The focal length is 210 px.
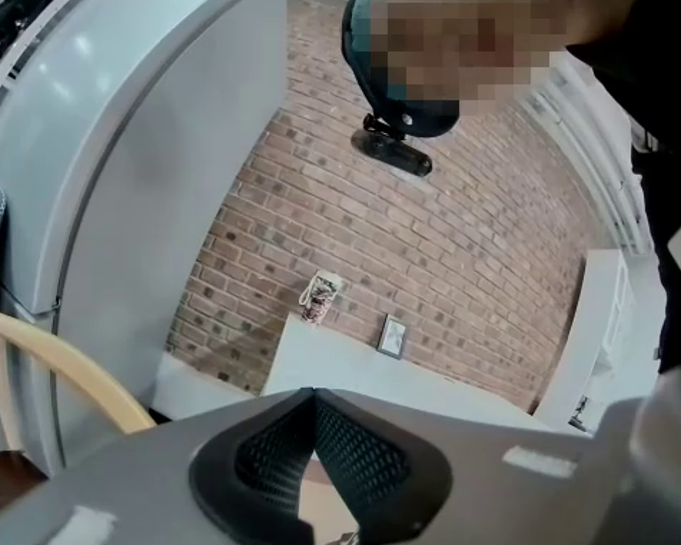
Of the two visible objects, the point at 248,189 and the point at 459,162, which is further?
the point at 459,162

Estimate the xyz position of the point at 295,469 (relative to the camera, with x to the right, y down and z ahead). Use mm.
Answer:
(-19, 95, 79)

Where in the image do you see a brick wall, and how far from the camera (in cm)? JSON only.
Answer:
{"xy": [452, 241], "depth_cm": 89.2}

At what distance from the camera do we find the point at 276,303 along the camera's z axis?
75.0 centimetres

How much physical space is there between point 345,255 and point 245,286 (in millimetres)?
381

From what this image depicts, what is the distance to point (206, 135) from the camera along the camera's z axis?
39.3 centimetres

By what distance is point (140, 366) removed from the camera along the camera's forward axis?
46.7 centimetres

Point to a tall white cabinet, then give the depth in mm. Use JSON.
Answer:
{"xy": [138, 140], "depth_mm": 226}

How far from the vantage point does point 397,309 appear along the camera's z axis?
33.24 inches

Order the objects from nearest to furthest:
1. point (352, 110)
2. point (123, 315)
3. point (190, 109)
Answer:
1. point (190, 109)
2. point (123, 315)
3. point (352, 110)

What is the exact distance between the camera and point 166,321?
564 mm

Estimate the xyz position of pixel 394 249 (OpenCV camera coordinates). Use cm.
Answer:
(20.7, -8.9, 83.7)

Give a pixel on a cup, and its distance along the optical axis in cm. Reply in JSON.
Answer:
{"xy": [321, 295], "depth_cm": 66.9}

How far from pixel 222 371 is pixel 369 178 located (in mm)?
940

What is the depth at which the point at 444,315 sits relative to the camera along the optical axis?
2.926 ft

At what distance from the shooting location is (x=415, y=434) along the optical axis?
0.06m

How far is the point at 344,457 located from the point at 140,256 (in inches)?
20.48

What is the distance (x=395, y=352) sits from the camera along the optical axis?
789mm

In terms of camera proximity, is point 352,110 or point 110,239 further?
point 352,110

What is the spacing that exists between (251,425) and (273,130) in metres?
0.93
